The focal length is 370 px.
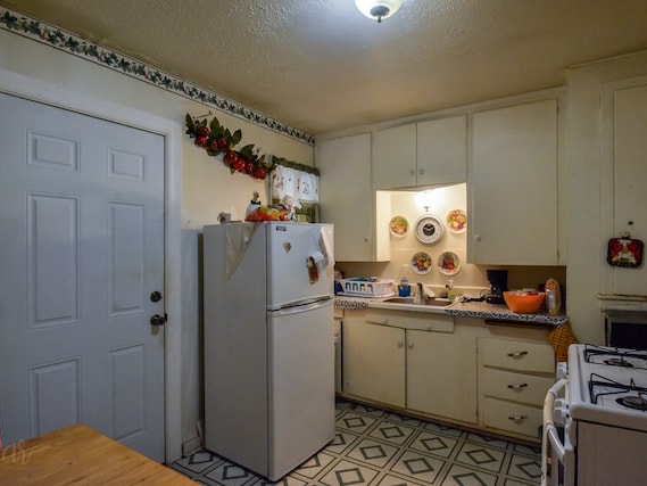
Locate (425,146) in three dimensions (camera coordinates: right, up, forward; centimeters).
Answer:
(80, 76, 287)

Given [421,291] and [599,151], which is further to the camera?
[421,291]

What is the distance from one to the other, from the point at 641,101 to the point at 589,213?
0.64 m

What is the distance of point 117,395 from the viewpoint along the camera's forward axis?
1.96 meters

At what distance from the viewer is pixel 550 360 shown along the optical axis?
2.21 m

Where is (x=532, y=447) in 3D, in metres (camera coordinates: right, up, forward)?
(1.32, -1.29, 2.30)

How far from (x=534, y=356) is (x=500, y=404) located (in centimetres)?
39

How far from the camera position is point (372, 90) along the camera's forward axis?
7.98ft

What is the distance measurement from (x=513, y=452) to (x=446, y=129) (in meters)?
2.23

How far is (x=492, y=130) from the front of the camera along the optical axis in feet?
8.51

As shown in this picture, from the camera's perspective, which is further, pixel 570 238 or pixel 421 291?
pixel 421 291

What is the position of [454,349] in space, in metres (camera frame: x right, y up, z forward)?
(0.90, -0.73, 2.52)

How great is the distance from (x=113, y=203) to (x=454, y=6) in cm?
188

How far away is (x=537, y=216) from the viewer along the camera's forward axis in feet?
8.04

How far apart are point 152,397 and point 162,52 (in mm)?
1903

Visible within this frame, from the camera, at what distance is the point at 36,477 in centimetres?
89

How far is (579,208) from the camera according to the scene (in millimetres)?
2140

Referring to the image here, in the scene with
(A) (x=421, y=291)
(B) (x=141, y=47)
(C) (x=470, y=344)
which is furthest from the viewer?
(A) (x=421, y=291)

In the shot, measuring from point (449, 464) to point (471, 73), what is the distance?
232 cm

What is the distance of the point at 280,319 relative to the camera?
2053 mm

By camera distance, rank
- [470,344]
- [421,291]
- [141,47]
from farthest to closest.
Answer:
[421,291] → [470,344] → [141,47]

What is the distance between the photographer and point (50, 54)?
1.71 m
